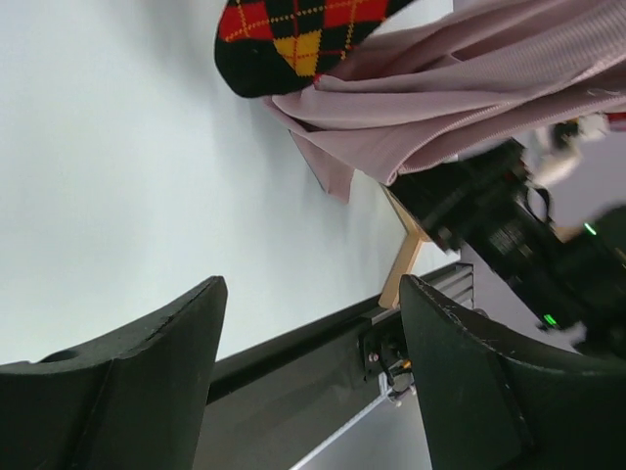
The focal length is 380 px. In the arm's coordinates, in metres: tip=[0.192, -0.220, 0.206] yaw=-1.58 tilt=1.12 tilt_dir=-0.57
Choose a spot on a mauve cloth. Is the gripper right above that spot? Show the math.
Mauve cloth: pixel (499, 69)
Where the gripper would land: (127, 254)
Offset right in the image ≈ 0.137 m
Offset up in the image ≈ 0.113 m
Image right, in the arm's axes = (cos(yaw), sin(yaw)) = (cos(-1.58), sin(-1.58)) = (-0.009, -1.000)
Image up, in the arm's axes = (-sin(yaw), cos(yaw)) = (1.000, -0.009)
Move = offset right × image right + offset up × image up = 0.137 × (-0.009, -1.000) + 0.113 × (1.000, -0.009) = (0.112, -0.138) m
New position = tip + move = (0.192, -0.220) + (0.112, -0.138) = (0.304, -0.358) m
Distance to move = √(0.112² + (-0.138)²) = 0.178 m
Lined up (within 0.02 m)? 0.178 ≥ 0.02, so no
